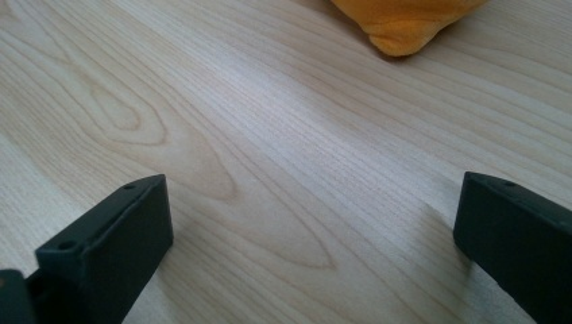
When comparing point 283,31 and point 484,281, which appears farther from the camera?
point 283,31

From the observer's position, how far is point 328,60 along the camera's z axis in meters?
0.13

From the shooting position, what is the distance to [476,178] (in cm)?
7.8

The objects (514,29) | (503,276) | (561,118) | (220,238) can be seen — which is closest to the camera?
(503,276)

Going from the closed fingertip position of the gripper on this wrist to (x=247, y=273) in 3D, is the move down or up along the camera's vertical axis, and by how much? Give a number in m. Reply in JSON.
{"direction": "down", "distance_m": 0.026}

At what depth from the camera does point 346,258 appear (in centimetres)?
9.4

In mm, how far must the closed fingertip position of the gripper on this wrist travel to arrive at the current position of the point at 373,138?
31

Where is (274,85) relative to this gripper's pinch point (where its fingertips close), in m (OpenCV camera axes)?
(-0.013, -0.041, 0.014)

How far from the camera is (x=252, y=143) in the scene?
11.3cm

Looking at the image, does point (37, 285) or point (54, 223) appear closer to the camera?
point (37, 285)

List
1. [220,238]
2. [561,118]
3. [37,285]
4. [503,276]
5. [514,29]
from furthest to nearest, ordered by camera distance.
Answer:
[514,29], [561,118], [220,238], [503,276], [37,285]

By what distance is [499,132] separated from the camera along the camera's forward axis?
0.12m

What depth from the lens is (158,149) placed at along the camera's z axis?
4.40 inches

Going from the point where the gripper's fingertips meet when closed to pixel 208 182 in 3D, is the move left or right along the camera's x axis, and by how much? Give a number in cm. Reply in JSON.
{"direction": "left", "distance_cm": 3.7}

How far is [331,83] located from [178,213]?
81mm

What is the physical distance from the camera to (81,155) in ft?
0.36

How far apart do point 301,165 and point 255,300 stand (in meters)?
0.05

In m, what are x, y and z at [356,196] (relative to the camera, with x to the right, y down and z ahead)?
(0.025, 0.012, 0.103)

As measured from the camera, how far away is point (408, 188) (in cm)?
10.5

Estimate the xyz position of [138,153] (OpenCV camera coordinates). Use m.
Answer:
(-0.056, -0.004, 0.111)

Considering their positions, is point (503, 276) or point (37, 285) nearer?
point (37, 285)

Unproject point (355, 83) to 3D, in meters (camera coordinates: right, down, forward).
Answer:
(0.031, -0.035, 0.127)

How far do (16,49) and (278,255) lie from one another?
0.15 m

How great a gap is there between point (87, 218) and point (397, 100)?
4.49 inches

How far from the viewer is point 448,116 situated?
4.67 inches

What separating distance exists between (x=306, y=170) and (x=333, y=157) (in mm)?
12

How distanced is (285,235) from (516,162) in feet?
0.30
